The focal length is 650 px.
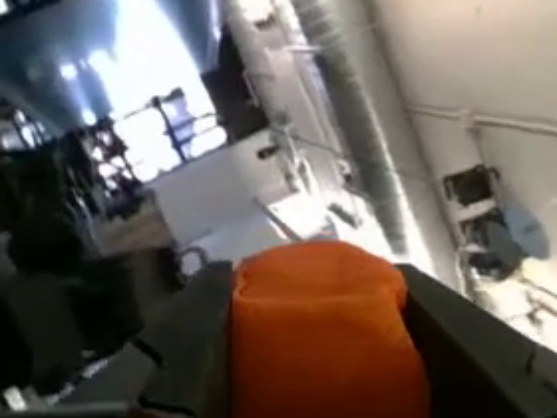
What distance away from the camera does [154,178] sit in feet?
16.929

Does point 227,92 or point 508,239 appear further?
point 227,92

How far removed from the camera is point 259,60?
539.2 centimetres

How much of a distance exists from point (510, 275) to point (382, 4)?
6.610 ft

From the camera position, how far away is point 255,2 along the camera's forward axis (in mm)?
5248

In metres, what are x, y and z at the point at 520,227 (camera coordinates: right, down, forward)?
(0.949, 0.072, 2.574)

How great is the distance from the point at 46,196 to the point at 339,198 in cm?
488.8

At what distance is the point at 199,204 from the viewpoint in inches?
209.15

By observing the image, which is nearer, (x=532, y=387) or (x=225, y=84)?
(x=532, y=387)

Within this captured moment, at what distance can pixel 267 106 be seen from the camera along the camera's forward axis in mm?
5423

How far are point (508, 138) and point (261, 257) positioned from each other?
392.2cm

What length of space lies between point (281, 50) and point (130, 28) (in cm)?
429.4

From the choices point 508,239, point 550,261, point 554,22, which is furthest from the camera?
point 550,261

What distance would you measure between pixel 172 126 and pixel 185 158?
0.281m

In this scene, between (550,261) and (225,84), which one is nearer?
(550,261)

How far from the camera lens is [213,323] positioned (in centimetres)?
8.2

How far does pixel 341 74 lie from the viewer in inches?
180.53

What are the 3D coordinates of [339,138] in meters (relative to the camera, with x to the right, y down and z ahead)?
(0.463, -0.551, 4.995)

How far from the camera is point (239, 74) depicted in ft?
17.568

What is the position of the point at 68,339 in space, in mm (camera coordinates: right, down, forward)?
(-109, 67, 334)

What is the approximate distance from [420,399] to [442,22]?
399.2 cm

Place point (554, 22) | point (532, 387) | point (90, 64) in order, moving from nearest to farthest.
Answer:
point (532, 387)
point (90, 64)
point (554, 22)

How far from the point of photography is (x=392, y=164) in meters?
4.533
